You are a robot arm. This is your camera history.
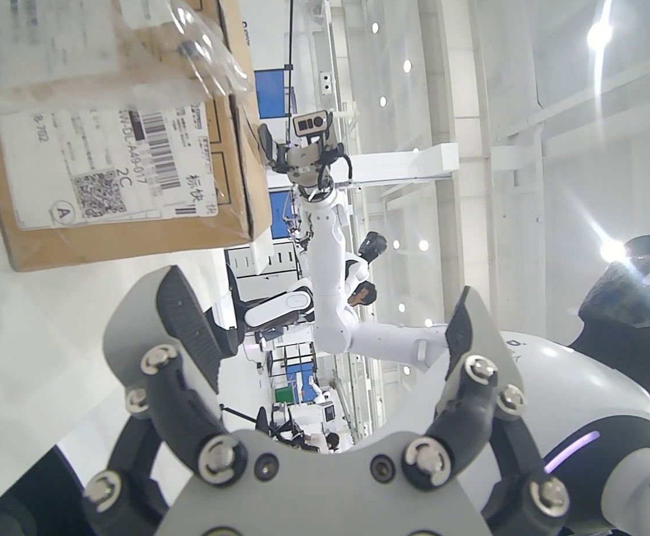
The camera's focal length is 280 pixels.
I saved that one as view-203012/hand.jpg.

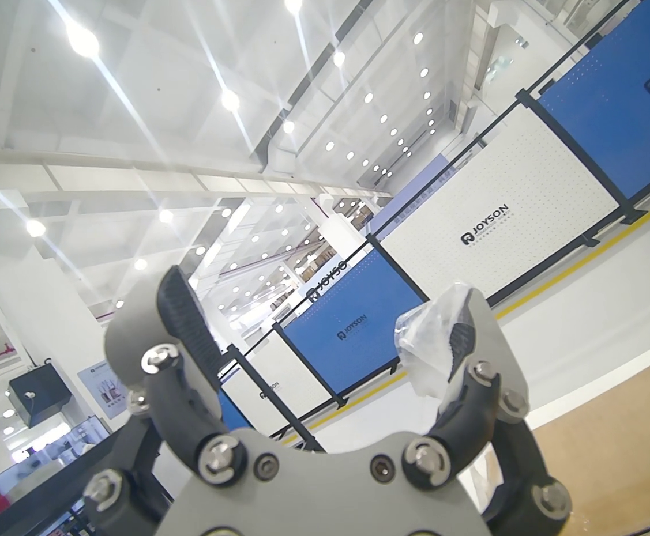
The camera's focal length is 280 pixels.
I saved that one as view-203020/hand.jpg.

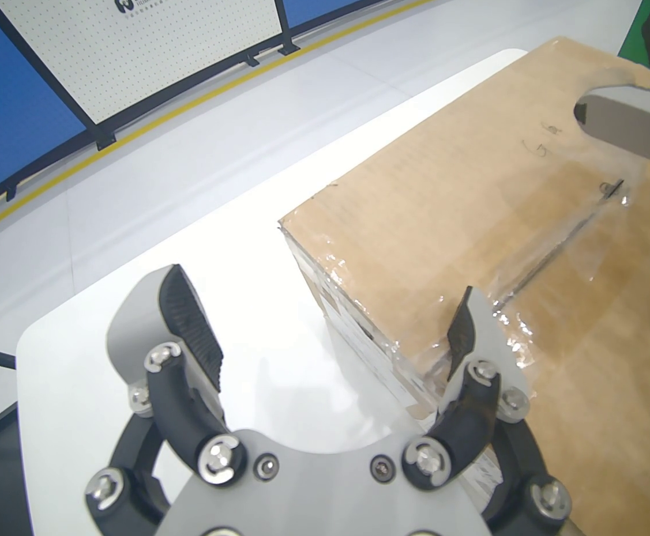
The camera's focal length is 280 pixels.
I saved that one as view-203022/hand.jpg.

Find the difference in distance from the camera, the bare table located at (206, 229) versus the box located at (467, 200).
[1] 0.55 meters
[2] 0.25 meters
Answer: 2
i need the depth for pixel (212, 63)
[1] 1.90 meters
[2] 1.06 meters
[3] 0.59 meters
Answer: 1
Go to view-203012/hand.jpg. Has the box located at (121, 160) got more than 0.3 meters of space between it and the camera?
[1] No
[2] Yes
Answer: 1
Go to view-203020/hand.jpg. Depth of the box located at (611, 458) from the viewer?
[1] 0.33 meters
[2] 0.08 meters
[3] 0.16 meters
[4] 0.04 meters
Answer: 3
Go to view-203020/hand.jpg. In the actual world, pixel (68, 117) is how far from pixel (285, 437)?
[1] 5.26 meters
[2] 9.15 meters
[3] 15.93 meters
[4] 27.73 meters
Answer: 1
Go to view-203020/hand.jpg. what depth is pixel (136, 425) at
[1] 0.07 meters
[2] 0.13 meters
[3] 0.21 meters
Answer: 1
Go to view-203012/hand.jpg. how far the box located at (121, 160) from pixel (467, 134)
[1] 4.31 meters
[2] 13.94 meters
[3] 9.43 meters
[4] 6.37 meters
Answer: 4
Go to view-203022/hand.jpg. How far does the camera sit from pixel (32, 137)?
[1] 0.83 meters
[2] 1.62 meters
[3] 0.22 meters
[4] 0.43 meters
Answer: 2
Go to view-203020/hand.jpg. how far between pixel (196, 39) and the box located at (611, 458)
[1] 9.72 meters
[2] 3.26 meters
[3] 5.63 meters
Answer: 3
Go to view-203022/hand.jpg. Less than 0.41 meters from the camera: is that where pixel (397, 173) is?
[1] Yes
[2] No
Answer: 1
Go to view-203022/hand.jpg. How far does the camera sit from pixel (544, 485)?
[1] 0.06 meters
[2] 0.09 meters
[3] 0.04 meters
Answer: 1
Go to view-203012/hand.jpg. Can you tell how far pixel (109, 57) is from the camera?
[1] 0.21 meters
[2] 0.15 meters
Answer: 2
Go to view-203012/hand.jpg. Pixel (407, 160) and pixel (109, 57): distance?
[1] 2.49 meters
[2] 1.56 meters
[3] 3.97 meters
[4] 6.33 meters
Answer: 4
